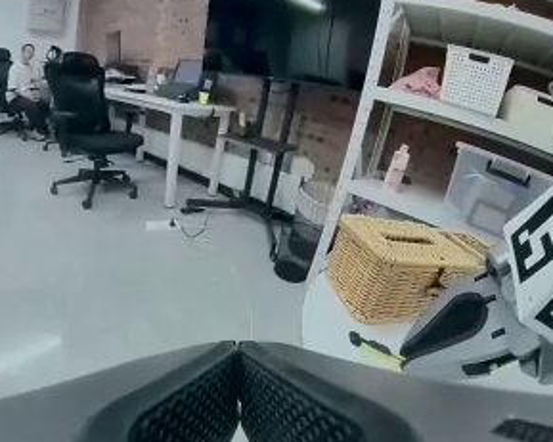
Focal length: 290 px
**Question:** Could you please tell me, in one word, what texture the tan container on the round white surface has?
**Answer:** Woven

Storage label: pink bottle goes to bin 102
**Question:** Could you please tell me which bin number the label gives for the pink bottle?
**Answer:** The label says the pink bottle goes to bin 102.

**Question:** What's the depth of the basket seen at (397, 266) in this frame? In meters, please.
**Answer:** 0.34

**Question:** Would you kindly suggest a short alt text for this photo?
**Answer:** Gripper view of an office with shelves

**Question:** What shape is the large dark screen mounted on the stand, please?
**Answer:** A flat rectangle

